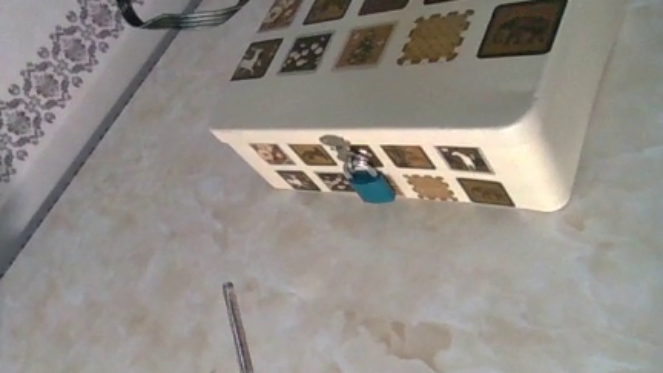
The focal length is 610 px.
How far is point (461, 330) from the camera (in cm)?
34.1
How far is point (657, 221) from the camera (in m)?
0.309
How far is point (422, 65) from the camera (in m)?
0.350
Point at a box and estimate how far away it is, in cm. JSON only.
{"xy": [464, 83], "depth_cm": 32.2}
